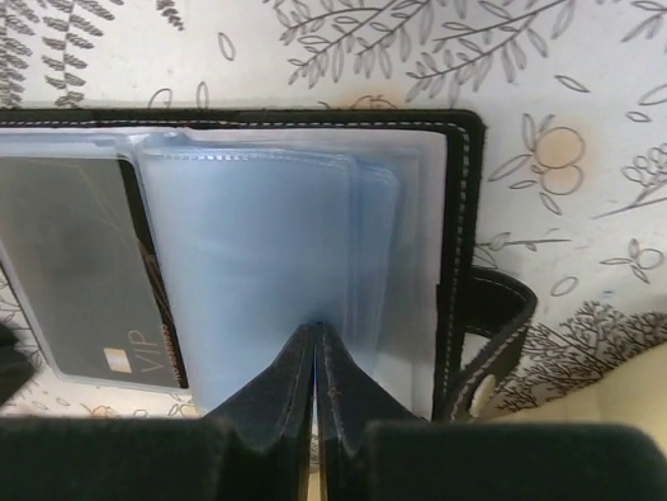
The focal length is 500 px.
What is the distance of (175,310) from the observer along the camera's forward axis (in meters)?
0.156

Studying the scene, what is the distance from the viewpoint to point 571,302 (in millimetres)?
133

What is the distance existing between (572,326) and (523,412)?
1.14 inches

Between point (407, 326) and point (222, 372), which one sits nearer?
point (407, 326)

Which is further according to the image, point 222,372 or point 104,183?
point 222,372

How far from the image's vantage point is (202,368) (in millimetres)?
166

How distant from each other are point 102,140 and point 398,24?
8.3 centimetres

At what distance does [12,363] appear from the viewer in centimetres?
11.7

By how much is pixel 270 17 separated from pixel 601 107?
2.97 inches

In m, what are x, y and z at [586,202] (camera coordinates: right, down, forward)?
(0.060, -0.011, 0.119)

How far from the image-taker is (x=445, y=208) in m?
0.124

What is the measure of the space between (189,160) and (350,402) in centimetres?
7.6

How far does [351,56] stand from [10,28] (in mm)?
92

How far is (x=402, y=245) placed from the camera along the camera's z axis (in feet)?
0.425

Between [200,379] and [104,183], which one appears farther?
[200,379]

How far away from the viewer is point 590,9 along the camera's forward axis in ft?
0.330

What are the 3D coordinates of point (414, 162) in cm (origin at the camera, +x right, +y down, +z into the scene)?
(1.9, -2.1, 12.0)

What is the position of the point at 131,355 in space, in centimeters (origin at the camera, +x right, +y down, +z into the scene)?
(-7.3, 3.8, 17.5)

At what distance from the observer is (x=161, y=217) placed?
0.138 m

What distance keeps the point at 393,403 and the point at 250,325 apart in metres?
0.074

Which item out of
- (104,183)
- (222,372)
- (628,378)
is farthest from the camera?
(222,372)

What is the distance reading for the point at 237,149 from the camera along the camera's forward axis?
125 mm

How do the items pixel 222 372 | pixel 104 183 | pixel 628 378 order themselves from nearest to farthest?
pixel 628 378, pixel 104 183, pixel 222 372
